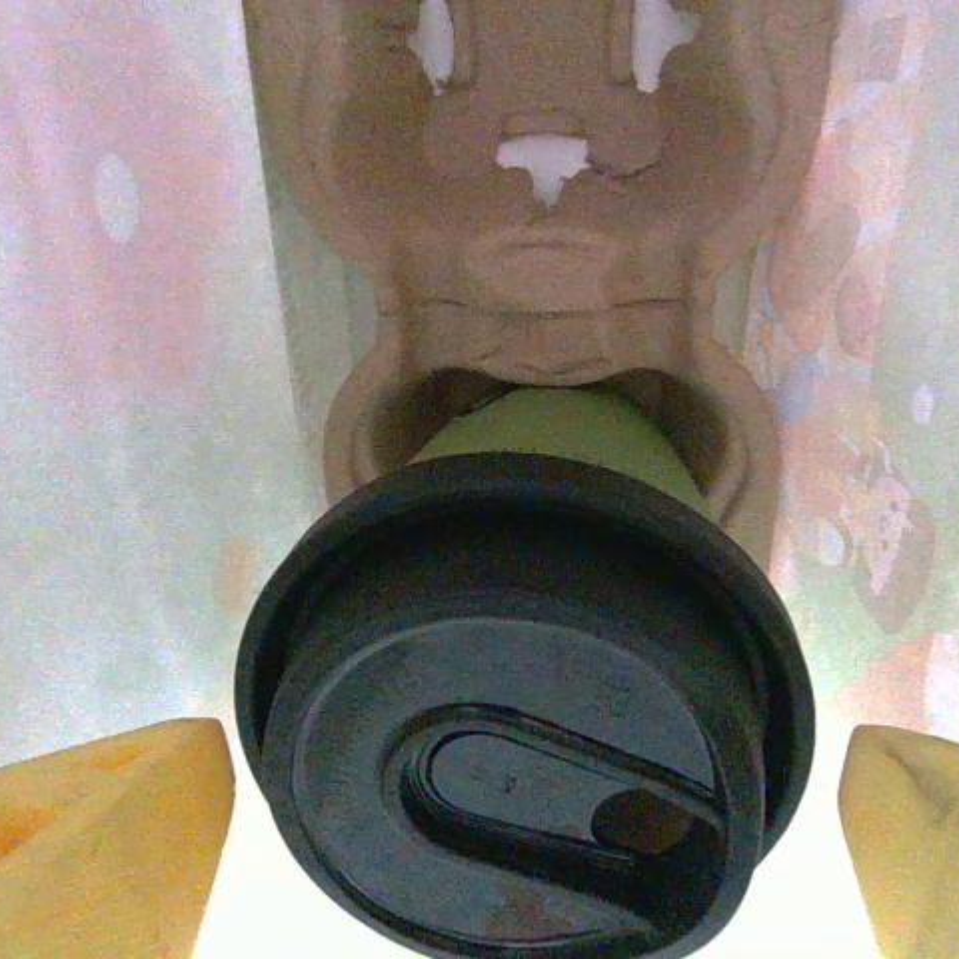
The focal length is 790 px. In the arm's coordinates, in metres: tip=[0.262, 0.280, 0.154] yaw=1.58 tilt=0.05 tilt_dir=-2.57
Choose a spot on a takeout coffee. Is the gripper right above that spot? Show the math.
Takeout coffee: pixel (524, 700)
Going straight down, the gripper lands at: (542, 703)
Error right in the picture ≈ -0.002 m
Error up in the picture ≈ 0.000 m
Picture right, in the arm's axes = (cos(yaw), sin(yaw)) = (cos(1.58), sin(1.58)) = (-0.009, 1.000)
Picture up, in the arm's axes = (-sin(yaw), cos(yaw)) = (-1.000, -0.009)
Move = error right × picture right + error up × picture up = -0.002 × (-0.009, 1.000) + 0.000 × (-1.000, -0.009) = (0.000, -0.002) m
New position = tip + move = (0.262, 0.280) + (0.000, -0.002) = (0.262, 0.278) m
Length of the move = √(0.000² + (-0.002)²) = 0.002 m
Lined up (within 0.02 m)? 0.002 < 0.02, so yes
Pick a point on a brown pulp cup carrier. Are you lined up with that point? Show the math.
Brown pulp cup carrier: pixel (538, 242)
Going straight down, the gripper lands at: (542, 703)
Error right in the picture ≈ -0.004 m
Error up in the picture ≈ 0.046 m
Picture right, in the arm's axes = (cos(yaw), sin(yaw)) = (cos(1.58), sin(1.58)) = (-0.009, 1.000)
Picture up, in the arm's axes = (-sin(yaw), cos(yaw)) = (-1.000, -0.009)
Move = error right × picture right + error up × picture up = -0.004 × (-0.009, 1.000) + 0.046 × (-1.000, -0.009) = (-0.046, -0.004) m
New position = tip + move = (0.262, 0.280) + (-0.046, -0.004) = (0.216, 0.276) m
Length of the move = √((-0.046)² + (-0.004)²) = 0.046 m
Lined up (within 0.02 m)? 0.046 ≥ 0.02, so no
